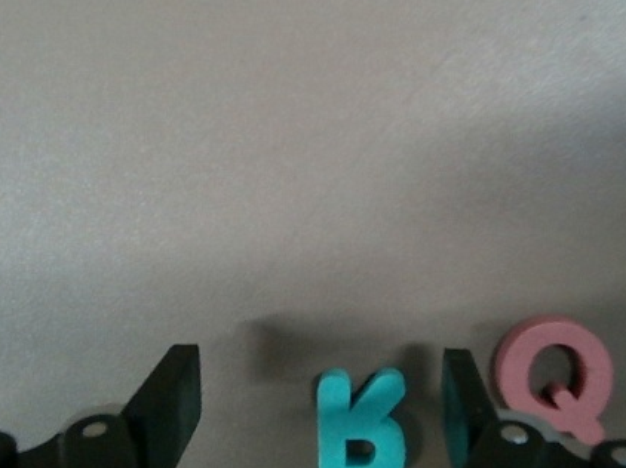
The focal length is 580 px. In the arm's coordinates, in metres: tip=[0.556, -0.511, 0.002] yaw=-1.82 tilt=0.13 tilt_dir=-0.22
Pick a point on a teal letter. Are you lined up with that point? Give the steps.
Teal letter: at (359, 440)
Where the gripper would land: (320, 389)
Gap right in the picture: about 0.011 m
Gap up in the picture: about -0.018 m
Picture right, in the arm's axes = (cos(yaw), sin(yaw)) = (cos(-1.82), sin(-1.82)) = (-0.247, -0.969)
Picture up, in the arm's axes = (-sin(yaw), cos(yaw)) = (0.969, -0.247)
Move = gap right * picture right + gap up * picture up = 0.011 * (-0.247, -0.969) + (-0.018) * (0.969, -0.247) = (-0.020, -0.006) m
Goal = tip + move = (0.556, -0.511) + (-0.020, -0.006) = (0.536, -0.517) m
Distance to move = sqrt((-0.020)^2 + (-0.006)^2) = 0.021 m
Lined up (within 0.02 m)? 0.021 >= 0.02, so no
